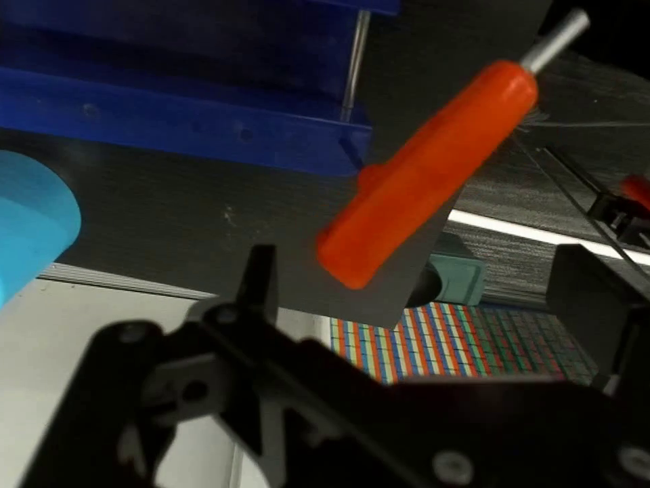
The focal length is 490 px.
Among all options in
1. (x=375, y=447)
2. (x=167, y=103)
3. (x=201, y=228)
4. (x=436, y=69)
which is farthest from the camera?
(x=201, y=228)

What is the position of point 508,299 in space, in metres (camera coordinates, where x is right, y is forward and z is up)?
(0.568, 1.520, -0.170)

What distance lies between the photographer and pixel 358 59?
0.915ft

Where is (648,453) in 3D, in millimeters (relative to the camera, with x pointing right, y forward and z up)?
(47, 71, -30)

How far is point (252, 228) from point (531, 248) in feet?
4.168

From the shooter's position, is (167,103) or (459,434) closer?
(459,434)

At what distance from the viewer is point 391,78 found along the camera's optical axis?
0.297 m

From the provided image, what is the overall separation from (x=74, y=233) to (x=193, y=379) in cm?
26.7

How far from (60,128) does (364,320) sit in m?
0.251

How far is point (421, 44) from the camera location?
28.8 cm

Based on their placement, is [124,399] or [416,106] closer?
[124,399]

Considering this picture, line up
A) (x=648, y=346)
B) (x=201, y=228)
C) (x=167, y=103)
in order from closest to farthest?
(x=648, y=346) < (x=167, y=103) < (x=201, y=228)

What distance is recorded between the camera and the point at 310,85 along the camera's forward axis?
0.295m

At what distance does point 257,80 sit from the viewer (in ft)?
0.958

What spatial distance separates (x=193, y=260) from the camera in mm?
358

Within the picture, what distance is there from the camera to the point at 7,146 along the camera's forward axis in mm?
309

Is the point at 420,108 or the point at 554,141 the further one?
the point at 554,141

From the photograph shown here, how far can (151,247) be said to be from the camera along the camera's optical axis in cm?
35.0

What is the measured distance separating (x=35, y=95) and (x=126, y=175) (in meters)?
0.112

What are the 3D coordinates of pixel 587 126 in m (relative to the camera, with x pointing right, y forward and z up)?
(0.648, 1.207, 0.290)

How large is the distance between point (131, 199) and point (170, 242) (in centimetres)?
4.0

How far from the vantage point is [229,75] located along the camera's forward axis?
29.0cm

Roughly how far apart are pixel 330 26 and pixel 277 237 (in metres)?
0.143
